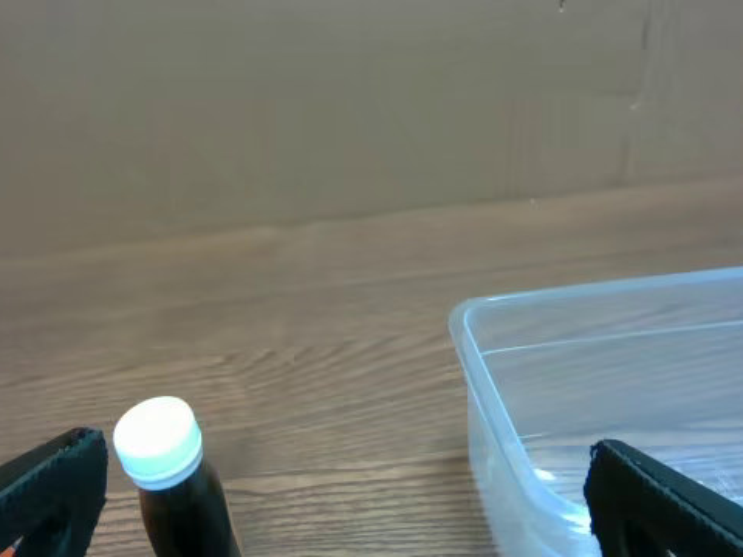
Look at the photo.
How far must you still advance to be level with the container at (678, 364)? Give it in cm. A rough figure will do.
About 16 cm.
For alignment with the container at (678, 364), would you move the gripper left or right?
Right.
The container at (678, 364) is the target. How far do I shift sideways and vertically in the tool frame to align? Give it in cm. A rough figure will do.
Right by 19 cm, down by 9 cm.
